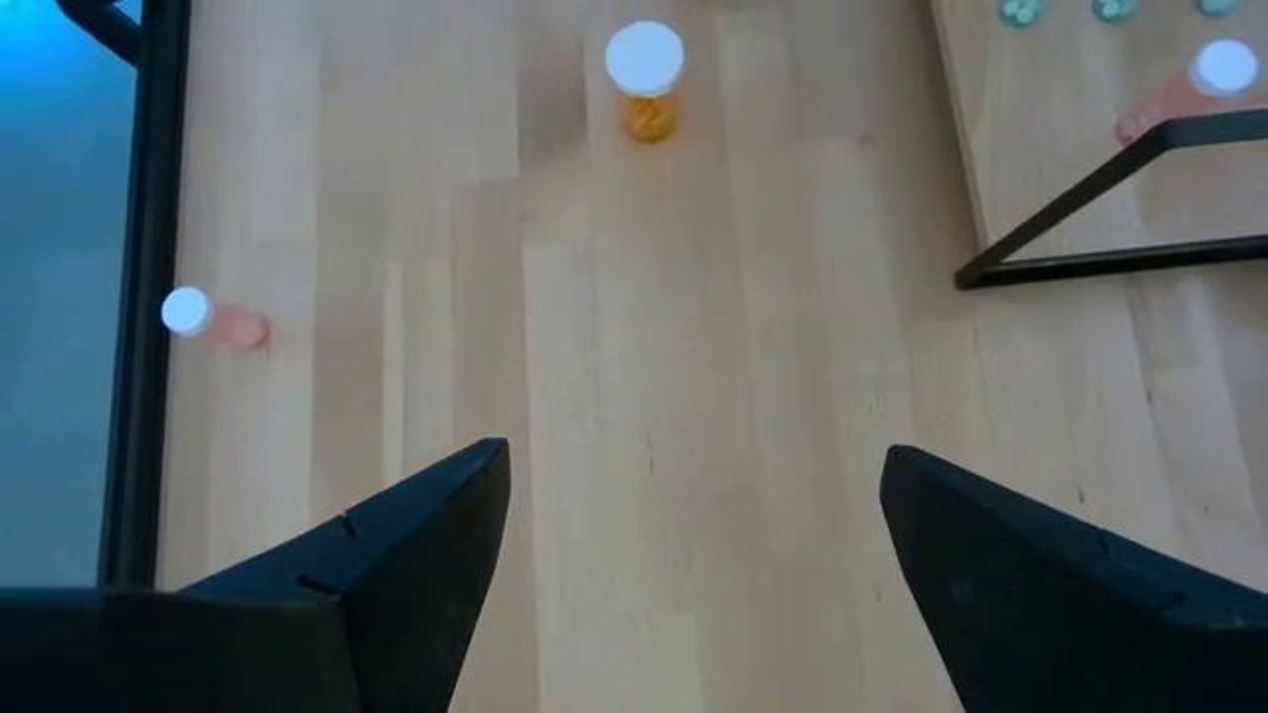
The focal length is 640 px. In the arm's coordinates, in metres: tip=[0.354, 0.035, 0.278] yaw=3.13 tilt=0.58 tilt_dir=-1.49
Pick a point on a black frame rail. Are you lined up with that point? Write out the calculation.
Black frame rail: pixel (1235, 127)
Going straight down, the gripper lands at: (689, 502)
Offset right in the picture ~ 0.196 m
Offset up in the picture ~ 0.125 m
Picture right, in the arm's axes = (cos(yaw), sin(yaw)) = (cos(3.13), sin(3.13)) = (-1.000, 0.012)
Picture up, in the arm's axes = (-sin(yaw), cos(yaw)) = (-0.012, -1.000)
Move = offset right * picture right + offset up * picture up = 0.196 * (-1.000, 0.012) + 0.125 * (-0.012, -1.000) = (-0.198, -0.123) m
Target = tip + move = (0.354, 0.035) + (-0.198, -0.123) = (0.156, -0.088) m
Length of the move = sqrt((-0.198)**2 + (-0.123)**2) = 0.233 m
Lined up (within 0.02 m)? 0.233 >= 0.02, so no
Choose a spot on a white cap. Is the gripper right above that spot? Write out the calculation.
White cap: pixel (644, 56)
Going straight down, the gripper lands at: (689, 502)
Offset right in the picture ~ -0.020 m
Offset up in the picture ~ 0.249 m
Picture right, in the arm's axes = (cos(yaw), sin(yaw)) = (cos(3.13), sin(3.13)) = (-1.000, 0.012)
Picture up, in the arm's axes = (-sin(yaw), cos(yaw)) = (-0.012, -1.000)
Move = offset right * picture right + offset up * picture up = -0.020 * (-1.000, 0.012) + 0.249 * (-0.012, -1.000) = (0.017, -0.249) m
Target = tip + move = (0.354, 0.035) + (0.017, -0.249) = (0.371, -0.214) m
Length of the move = sqrt(0.017**2 + (-0.249)**2) = 0.250 m
Lined up (within 0.02 m)? 0.250 >= 0.02, so no
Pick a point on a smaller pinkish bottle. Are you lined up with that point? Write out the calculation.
Smaller pinkish bottle: pixel (195, 315)
Going straight down, the gripper lands at: (689, 502)
Offset right in the picture ~ -0.278 m
Offset up in the picture ~ 0.104 m
Picture right, in the arm's axes = (cos(yaw), sin(yaw)) = (cos(3.13), sin(3.13)) = (-1.000, 0.012)
Picture up, in the arm's axes = (-sin(yaw), cos(yaw)) = (-0.012, -1.000)
Move = offset right * picture right + offset up * picture up = -0.278 * (-1.000, 0.012) + 0.104 * (-0.012, -1.000) = (0.277, -0.107) m
Target = tip + move = (0.354, 0.035) + (0.277, -0.107) = (0.631, -0.072) m
Length of the move = sqrt(0.277**2 + (-0.107)**2) = 0.297 m
Lined up (within 0.02 m)? 0.297 >= 0.02, so no
